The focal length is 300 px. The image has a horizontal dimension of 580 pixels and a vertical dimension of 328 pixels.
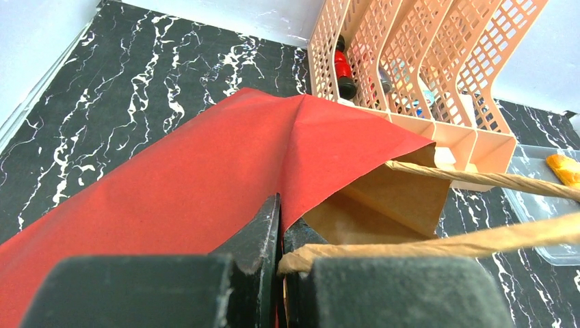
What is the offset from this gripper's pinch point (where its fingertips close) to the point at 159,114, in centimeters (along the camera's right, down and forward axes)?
(-18.5, -9.7, 29.2)

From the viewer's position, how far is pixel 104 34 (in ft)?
1.637

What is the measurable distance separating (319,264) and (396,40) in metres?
0.664

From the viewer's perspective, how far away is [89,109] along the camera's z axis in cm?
41.4

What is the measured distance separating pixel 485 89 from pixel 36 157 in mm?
725

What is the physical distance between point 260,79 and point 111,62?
0.806 feet

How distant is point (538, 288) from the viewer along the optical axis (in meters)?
0.449

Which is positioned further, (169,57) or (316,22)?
(316,22)

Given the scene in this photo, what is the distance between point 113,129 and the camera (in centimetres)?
40.8

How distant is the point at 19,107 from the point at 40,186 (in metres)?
0.133

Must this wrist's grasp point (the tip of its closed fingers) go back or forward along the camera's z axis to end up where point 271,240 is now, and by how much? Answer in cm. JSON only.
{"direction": "back", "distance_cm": 5.9}

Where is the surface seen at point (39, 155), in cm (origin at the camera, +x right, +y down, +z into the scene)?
(-30.4, -1.4, 36.2)

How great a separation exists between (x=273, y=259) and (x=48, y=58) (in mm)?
552

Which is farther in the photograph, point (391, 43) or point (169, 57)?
point (391, 43)

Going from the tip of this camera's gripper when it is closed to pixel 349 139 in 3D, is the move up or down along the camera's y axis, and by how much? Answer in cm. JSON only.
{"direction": "up", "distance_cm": 3.2}

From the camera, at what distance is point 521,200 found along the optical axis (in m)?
0.545

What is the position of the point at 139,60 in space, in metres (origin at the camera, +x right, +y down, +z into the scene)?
(-0.241, -0.177, 0.488)

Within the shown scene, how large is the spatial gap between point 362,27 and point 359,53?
50 mm

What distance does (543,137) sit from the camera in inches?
26.88

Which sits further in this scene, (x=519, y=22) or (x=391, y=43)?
(x=391, y=43)

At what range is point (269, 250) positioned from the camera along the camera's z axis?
83 mm

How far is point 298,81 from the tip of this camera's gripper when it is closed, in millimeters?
454

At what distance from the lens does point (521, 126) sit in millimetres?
683

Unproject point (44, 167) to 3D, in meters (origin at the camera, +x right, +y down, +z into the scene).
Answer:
(-0.293, 0.001, 0.356)

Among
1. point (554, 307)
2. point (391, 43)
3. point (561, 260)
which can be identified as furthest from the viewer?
point (391, 43)

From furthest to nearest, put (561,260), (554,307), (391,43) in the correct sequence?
(391,43), (561,260), (554,307)

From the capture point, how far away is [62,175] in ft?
1.172
